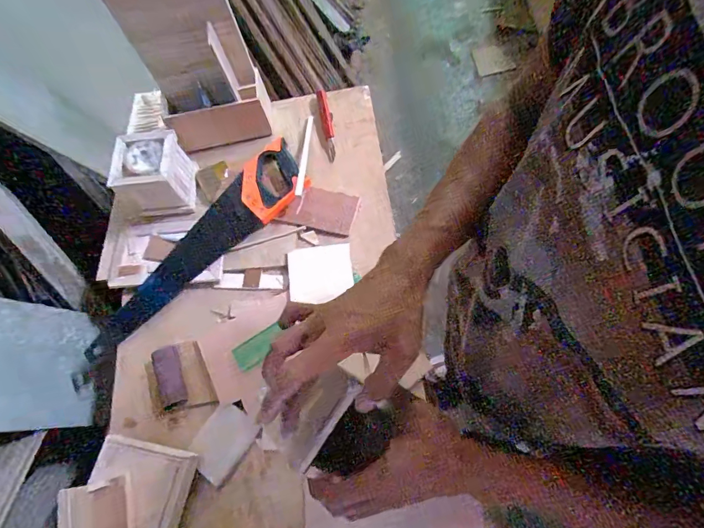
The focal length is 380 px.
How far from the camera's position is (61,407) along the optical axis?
71.3 cm

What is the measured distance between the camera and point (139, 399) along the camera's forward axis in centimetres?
64.1

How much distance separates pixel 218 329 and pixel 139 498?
0.271 meters

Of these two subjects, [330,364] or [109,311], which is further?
[109,311]

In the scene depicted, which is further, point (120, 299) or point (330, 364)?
point (120, 299)

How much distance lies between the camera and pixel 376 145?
2.725 ft

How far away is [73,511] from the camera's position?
1.664ft

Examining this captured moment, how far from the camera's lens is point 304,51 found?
1845 mm

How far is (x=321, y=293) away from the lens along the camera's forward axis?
27.67 inches

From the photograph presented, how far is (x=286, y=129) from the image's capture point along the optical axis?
2.750 feet

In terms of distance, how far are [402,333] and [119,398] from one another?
1.827ft

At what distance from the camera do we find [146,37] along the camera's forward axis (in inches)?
30.16

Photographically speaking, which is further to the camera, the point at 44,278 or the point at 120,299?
the point at 44,278

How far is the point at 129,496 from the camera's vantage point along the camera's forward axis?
528mm

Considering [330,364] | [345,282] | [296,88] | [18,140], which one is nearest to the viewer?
[330,364]

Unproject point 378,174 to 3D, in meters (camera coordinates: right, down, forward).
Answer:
(0.057, -0.180, 0.800)

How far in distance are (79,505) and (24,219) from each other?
61.0 centimetres

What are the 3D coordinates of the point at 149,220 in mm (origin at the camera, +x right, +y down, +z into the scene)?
(-399, -84, 787)

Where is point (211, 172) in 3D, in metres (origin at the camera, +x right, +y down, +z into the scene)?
(-0.284, -0.185, 0.811)

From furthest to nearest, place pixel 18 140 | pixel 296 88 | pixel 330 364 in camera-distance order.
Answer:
1. pixel 296 88
2. pixel 18 140
3. pixel 330 364

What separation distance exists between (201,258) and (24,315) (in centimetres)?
30.3

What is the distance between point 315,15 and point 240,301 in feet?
5.792

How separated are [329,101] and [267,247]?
14.64 inches
